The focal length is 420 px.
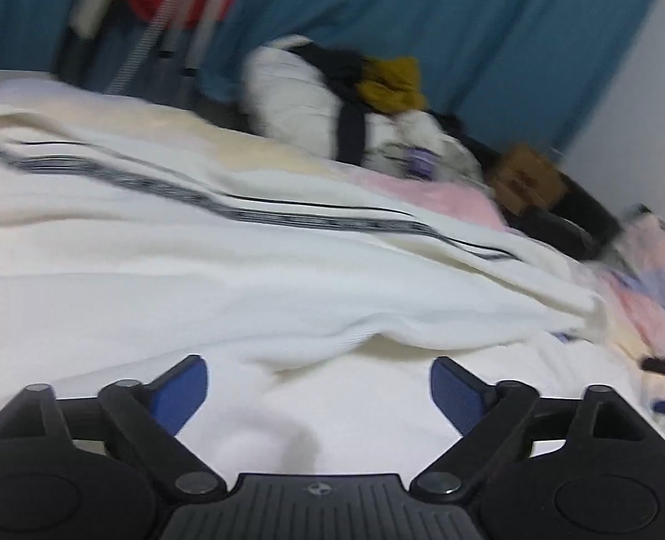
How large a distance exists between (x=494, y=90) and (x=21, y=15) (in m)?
2.03

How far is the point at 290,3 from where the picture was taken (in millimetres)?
1296

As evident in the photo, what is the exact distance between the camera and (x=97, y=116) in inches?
16.59

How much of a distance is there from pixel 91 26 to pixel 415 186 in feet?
3.08

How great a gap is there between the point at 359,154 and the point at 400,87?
1.074ft

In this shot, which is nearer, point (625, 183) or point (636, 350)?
point (636, 350)

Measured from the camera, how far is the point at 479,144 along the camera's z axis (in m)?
1.77

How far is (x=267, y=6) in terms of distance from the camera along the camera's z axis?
4.215ft

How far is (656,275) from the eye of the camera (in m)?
1.03

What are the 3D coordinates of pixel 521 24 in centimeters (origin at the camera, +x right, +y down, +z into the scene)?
(84.3, -108.5, 147.2)

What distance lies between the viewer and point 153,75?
1.27m

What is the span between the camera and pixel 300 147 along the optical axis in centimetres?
104.9

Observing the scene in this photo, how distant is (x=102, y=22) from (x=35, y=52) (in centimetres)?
63.8

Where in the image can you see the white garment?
(148, 276)

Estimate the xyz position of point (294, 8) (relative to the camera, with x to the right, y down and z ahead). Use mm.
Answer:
(-137, -966, 1310)

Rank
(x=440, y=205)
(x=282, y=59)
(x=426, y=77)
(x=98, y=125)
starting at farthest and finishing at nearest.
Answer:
(x=426, y=77) → (x=282, y=59) → (x=440, y=205) → (x=98, y=125)

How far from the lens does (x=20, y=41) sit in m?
1.07

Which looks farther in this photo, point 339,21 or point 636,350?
point 339,21
